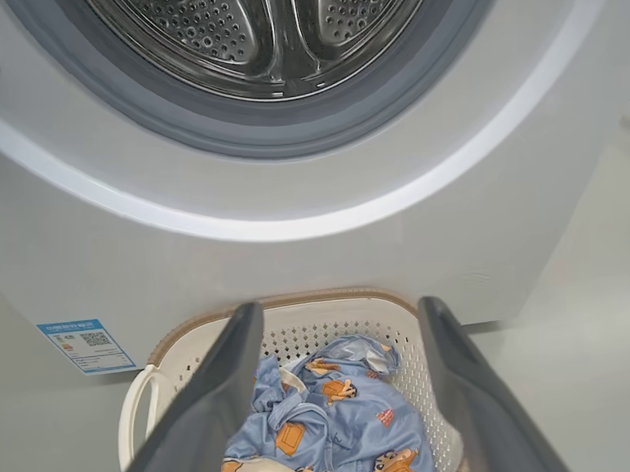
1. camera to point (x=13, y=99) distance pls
293 mm
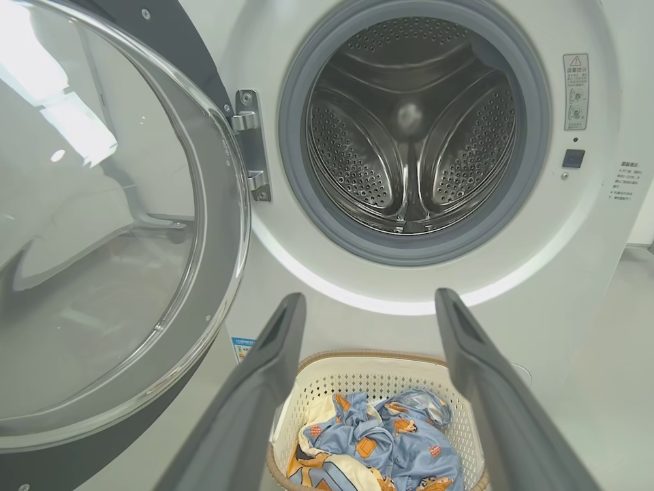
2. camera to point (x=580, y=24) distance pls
301 mm
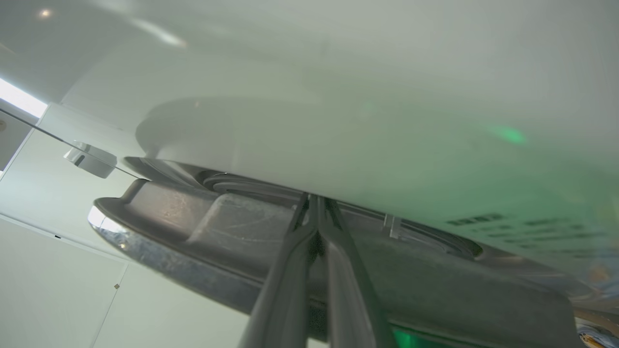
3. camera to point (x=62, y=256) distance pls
953 mm
